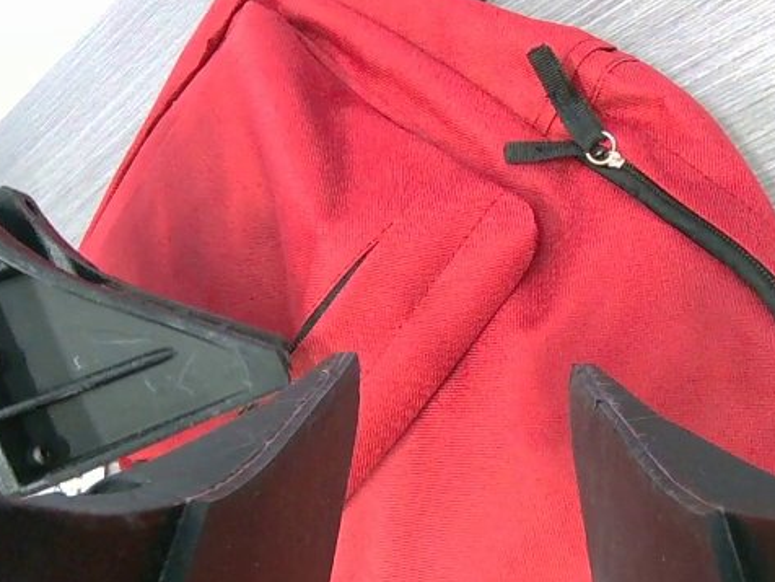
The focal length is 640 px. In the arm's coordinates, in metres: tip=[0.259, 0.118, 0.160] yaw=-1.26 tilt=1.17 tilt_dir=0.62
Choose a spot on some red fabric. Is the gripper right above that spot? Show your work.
Red fabric: at (334, 116)
Spot straight below the gripper: (668, 397)
Error right in the image ≈ -0.103 m
Error up in the image ≈ 0.116 m
Image right, in the arm's axes = (cos(yaw), sin(yaw)) = (cos(-1.26), sin(-1.26)) = (0.306, -0.952)
Image up, in the arm's axes = (-sin(yaw), cos(yaw)) = (0.952, 0.306)
Move = error right × image right + error up × image up = -0.103 × (0.306, -0.952) + 0.116 × (0.952, 0.306) = (0.079, 0.134) m
Goal = tip + move = (0.259, 0.118) + (0.079, 0.134) = (0.338, 0.252) m
Length of the move = √(0.079² + 0.134²) = 0.156 m
Lined up (within 0.02 m)? 0.156 ≥ 0.02, so no
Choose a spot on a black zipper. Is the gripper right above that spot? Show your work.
Black zipper: at (591, 145)
Spot straight below the gripper: (668, 397)
Error right in the image ≈ -0.004 m
Error up in the image ≈ 0.091 m
Image right, in the arm's axes = (cos(yaw), sin(yaw)) = (cos(-1.26), sin(-1.26)) = (0.306, -0.952)
Image up, in the arm's axes = (-sin(yaw), cos(yaw)) = (0.952, 0.306)
Move = error right × image right + error up × image up = -0.004 × (0.306, -0.952) + 0.091 × (0.952, 0.306) = (0.085, 0.032) m
Goal = tip + move = (0.259, 0.118) + (0.085, 0.032) = (0.344, 0.150) m
Length of the move = √(0.085² + 0.032²) = 0.091 m
Lined up (within 0.02 m)? 0.091 ≥ 0.02, so no
